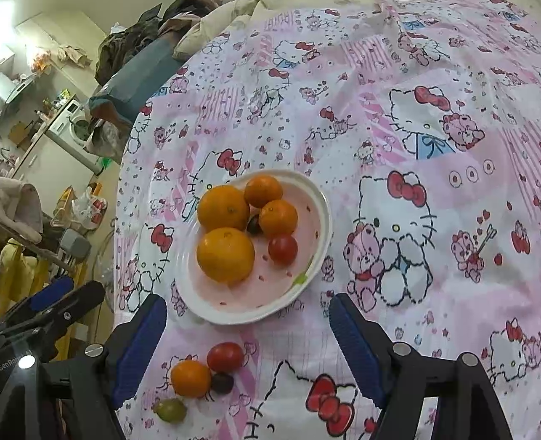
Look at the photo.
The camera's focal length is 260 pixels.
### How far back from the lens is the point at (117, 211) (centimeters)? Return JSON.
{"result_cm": 45.4}

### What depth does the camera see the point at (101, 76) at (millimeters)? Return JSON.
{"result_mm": 715}

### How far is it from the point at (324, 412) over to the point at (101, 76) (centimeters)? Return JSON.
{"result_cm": 111.8}

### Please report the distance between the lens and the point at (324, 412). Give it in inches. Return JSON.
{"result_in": 6.4}

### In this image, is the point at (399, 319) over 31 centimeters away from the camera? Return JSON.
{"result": false}

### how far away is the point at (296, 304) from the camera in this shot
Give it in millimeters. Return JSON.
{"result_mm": 237}

